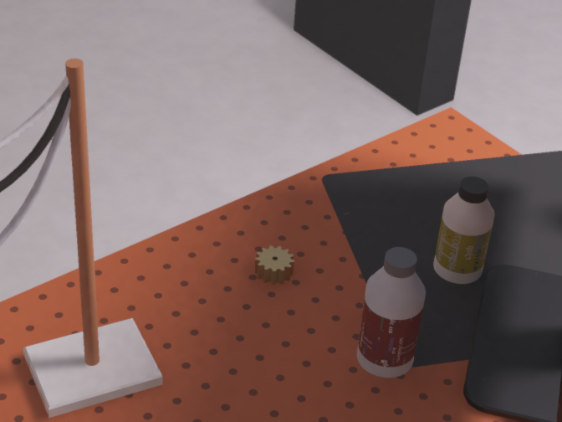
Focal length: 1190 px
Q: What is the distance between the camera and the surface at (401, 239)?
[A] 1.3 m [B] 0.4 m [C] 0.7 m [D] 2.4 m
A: A
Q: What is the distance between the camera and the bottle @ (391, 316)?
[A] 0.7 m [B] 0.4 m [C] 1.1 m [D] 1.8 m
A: C
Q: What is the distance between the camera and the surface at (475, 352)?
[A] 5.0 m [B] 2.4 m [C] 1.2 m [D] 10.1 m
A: C
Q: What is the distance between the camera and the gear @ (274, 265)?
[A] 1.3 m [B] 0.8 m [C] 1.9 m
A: A
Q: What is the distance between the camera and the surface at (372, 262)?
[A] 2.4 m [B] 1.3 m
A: B
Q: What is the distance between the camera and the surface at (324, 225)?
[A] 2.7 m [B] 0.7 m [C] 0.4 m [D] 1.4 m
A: D
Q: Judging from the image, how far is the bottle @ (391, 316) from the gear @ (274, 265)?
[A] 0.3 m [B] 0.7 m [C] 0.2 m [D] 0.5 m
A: C
